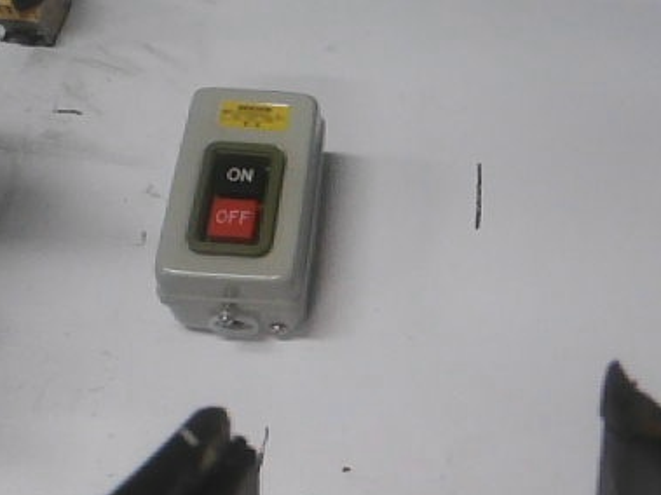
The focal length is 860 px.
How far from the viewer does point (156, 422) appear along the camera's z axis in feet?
1.176

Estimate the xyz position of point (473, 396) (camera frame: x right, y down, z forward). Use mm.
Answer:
(60, 62, 357)

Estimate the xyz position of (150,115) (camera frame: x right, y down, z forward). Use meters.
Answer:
(-0.089, -0.066, 0.437)

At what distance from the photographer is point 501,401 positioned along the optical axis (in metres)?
0.355

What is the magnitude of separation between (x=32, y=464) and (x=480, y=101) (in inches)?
10.36

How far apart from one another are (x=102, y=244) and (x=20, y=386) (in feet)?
0.231

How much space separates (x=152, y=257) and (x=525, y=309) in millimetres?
169

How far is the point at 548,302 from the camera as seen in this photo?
37.7cm

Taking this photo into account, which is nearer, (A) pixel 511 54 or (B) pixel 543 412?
(B) pixel 543 412

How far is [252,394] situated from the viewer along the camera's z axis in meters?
0.361

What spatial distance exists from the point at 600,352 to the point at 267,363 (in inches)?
5.62

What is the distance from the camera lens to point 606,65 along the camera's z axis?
1.455 feet

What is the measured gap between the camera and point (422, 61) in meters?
0.449

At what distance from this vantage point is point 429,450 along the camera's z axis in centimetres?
34.6

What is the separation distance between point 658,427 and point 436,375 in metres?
0.268

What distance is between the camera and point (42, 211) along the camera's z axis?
41.1cm

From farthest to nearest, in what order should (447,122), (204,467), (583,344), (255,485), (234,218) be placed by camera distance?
(447,122) → (583,344) → (234,218) → (255,485) → (204,467)

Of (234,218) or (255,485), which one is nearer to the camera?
(255,485)

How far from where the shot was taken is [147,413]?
36.0 cm

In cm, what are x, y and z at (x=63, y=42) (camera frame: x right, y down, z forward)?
(-13.8, -10.7, 46.2)

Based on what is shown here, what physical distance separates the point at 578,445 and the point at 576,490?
1.8 cm

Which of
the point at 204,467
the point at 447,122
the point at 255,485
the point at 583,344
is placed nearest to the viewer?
the point at 204,467

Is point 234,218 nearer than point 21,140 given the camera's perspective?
Yes
